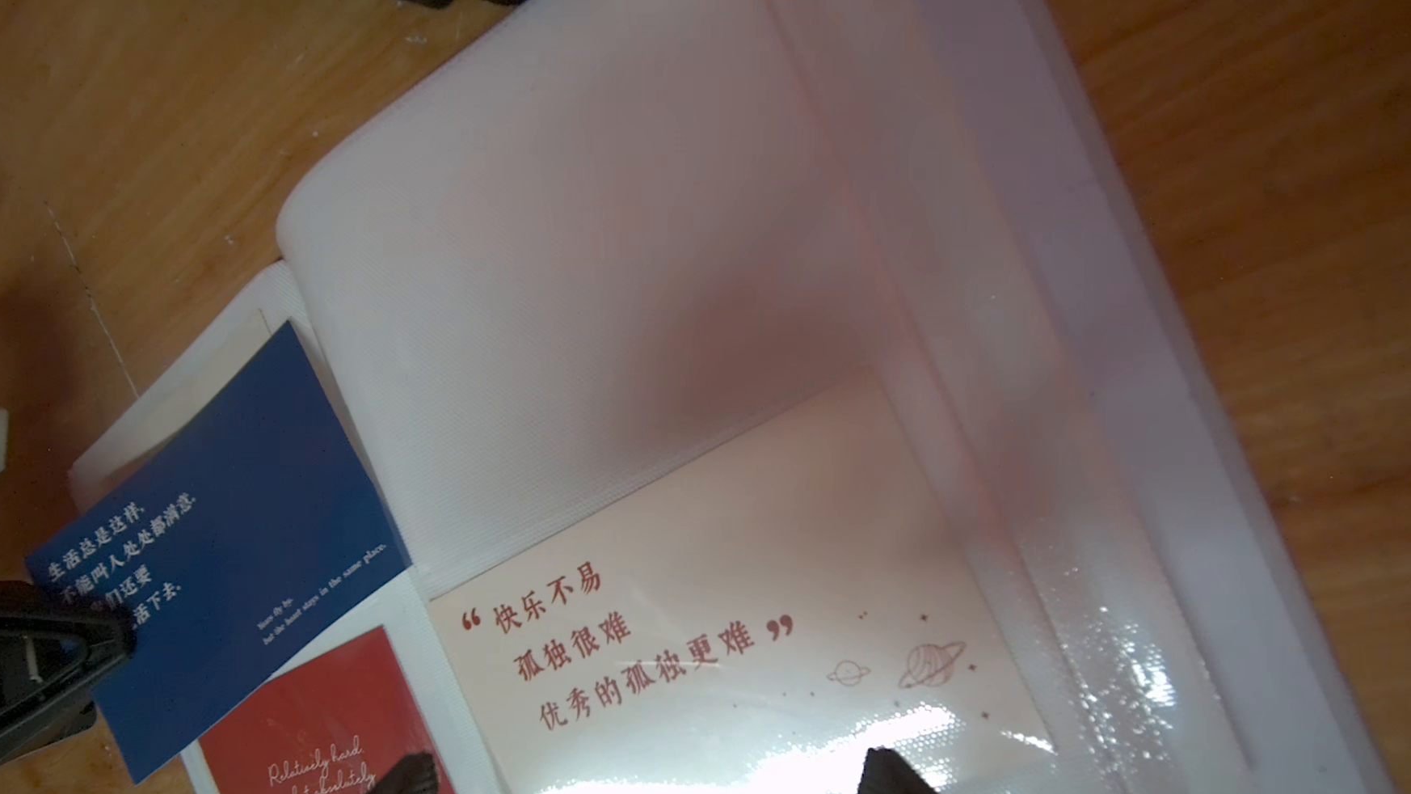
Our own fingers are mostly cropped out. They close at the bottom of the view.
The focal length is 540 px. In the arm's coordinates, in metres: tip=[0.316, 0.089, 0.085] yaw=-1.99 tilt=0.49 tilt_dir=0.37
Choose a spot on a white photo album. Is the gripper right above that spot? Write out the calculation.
White photo album: pixel (605, 293)
Where the gripper would land: (732, 647)
Gap right in the picture ≈ -0.038 m
Gap up in the picture ≈ 0.091 m
Picture right, in the arm's axes = (cos(yaw), sin(yaw)) = (cos(-1.99), sin(-1.99)) = (-0.407, -0.913)
Picture up, in the arm's axes = (-sin(yaw), cos(yaw)) = (0.913, -0.407)
Move = gap right · picture right + gap up · picture up = -0.038 · (-0.407, -0.913) + 0.091 · (0.913, -0.407) = (0.099, -0.002) m
New position = tip + move = (0.316, 0.089) + (0.099, -0.002) = (0.415, 0.087) m
Distance to move = √(0.099² + (-0.002)²) = 0.099 m
Lined up (within 0.02 m)? 0.099 ≥ 0.02, so no
